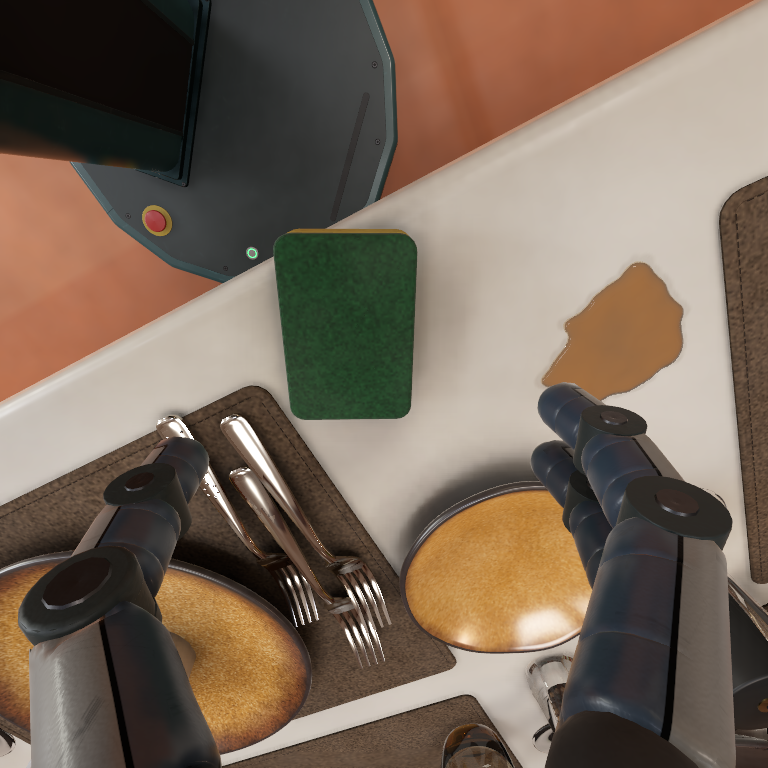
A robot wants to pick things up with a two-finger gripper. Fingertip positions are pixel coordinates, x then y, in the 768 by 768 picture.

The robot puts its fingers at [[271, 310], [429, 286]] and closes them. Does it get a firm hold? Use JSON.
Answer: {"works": true}

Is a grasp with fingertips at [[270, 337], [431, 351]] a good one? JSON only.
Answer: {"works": true}

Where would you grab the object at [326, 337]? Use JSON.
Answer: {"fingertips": [[271, 322], [430, 320]]}

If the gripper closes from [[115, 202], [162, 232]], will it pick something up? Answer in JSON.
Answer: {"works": false, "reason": "slips"}

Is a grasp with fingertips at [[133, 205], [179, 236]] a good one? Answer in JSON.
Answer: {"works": true}

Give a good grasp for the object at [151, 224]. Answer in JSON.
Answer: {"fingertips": [[150, 202], [162, 238]]}

